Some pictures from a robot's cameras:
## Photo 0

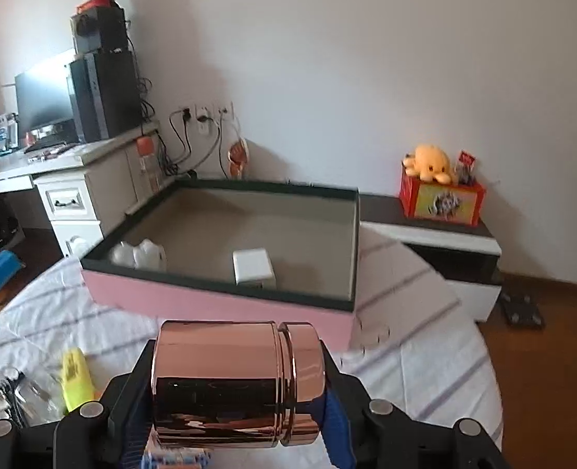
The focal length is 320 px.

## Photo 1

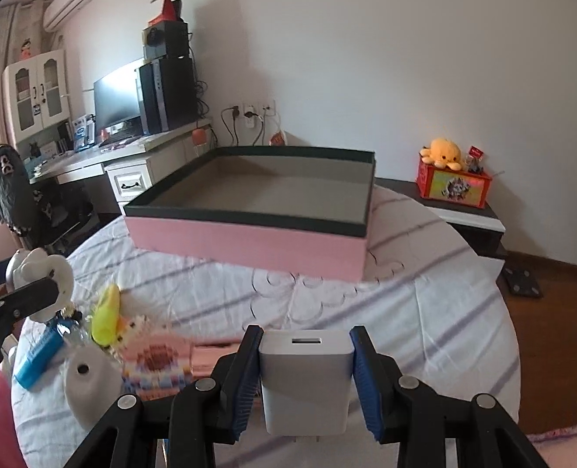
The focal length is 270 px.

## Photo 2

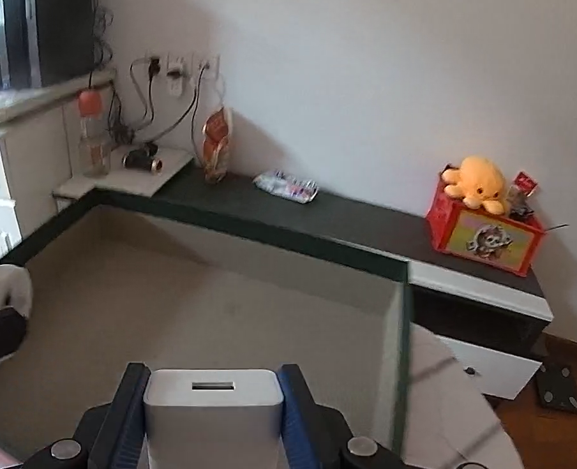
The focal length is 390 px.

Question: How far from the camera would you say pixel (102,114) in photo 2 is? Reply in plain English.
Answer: About 0.988 metres.

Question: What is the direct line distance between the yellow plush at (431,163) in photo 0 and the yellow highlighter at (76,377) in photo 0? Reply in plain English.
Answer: Somewhere around 1.196 metres.

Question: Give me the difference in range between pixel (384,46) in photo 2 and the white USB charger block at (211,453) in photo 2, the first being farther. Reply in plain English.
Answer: About 0.924 metres.

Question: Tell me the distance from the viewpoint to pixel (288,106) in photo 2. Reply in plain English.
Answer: The camera is 1.157 metres from pixel (288,106) in photo 2.

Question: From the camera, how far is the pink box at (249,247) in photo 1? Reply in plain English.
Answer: Depth: 0.248 metres.

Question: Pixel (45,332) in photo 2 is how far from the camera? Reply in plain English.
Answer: 0.237 metres, roughly.

